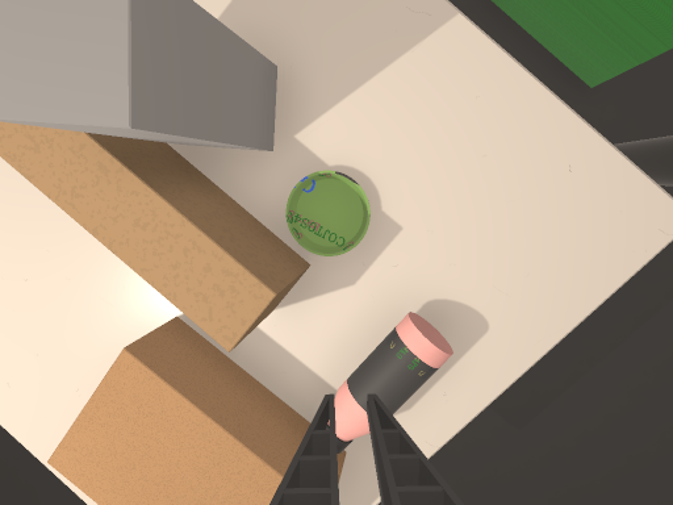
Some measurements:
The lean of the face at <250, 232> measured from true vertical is 0°.
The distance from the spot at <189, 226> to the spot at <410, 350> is 18 centimeters.
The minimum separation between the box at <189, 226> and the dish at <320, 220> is 1 centimeter.
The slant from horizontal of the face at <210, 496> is 0°.
